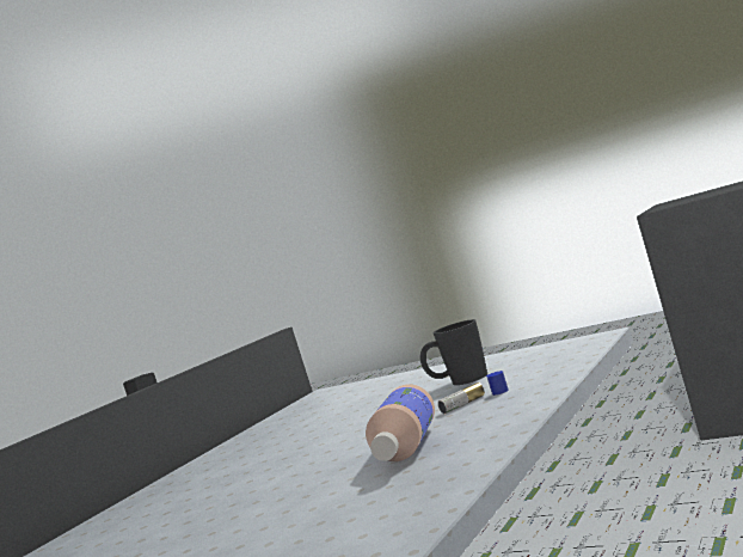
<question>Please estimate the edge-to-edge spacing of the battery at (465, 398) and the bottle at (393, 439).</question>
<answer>5.2 centimetres</answer>
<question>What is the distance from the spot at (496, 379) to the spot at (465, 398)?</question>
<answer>5.2 centimetres</answer>
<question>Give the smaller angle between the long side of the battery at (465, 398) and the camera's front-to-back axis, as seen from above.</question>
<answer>62°</answer>
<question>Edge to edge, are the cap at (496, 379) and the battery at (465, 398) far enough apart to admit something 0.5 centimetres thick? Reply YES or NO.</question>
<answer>YES</answer>
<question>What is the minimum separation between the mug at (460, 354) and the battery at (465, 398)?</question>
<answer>10.1 centimetres</answer>
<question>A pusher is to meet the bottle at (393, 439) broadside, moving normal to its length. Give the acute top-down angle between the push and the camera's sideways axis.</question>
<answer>16°</answer>
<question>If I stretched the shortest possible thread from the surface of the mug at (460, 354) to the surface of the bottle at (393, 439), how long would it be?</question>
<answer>20.6 centimetres</answer>
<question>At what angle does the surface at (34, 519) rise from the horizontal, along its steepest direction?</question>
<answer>90°</answer>
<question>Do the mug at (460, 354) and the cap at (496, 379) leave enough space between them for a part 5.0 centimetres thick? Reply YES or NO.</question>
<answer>YES</answer>
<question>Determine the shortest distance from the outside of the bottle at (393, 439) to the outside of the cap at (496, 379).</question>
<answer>11.4 centimetres</answer>
